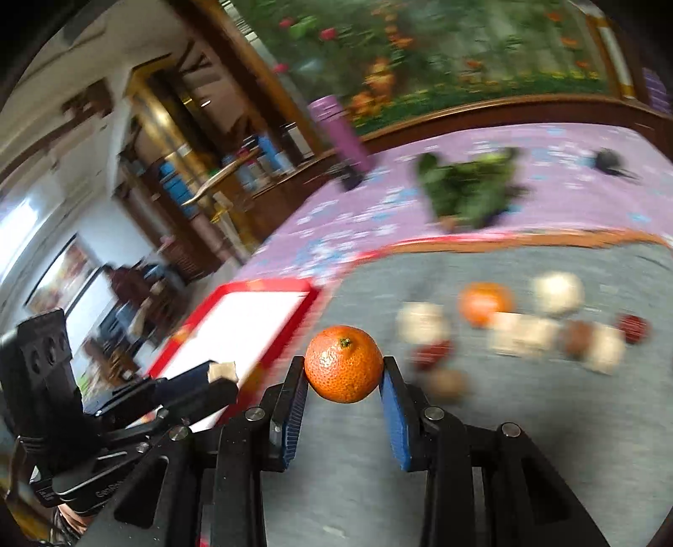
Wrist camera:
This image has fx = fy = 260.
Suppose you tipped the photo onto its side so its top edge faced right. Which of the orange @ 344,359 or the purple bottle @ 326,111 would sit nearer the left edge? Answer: the orange
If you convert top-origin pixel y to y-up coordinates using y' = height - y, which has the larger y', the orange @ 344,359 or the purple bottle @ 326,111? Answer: the purple bottle
